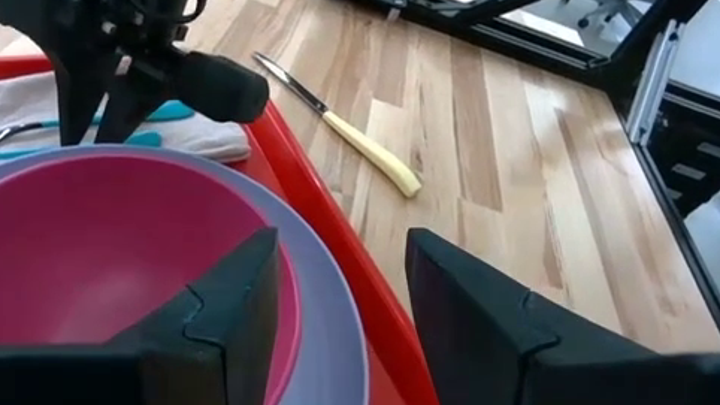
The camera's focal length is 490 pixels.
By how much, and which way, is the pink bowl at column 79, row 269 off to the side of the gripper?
Lining my fingers up with the pink bowl at column 79, row 269 takes a sideways move of 12.3cm to the left.
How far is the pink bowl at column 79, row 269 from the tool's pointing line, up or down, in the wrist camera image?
The TCP, moving up or down in the tool frame to center on the pink bowl at column 79, row 269, needs to go 7.4cm down.
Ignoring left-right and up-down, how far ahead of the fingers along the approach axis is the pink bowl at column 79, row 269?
Only counting the approach direction, the pink bowl at column 79, row 269 is forward of the fingertip plane by 11.4cm.
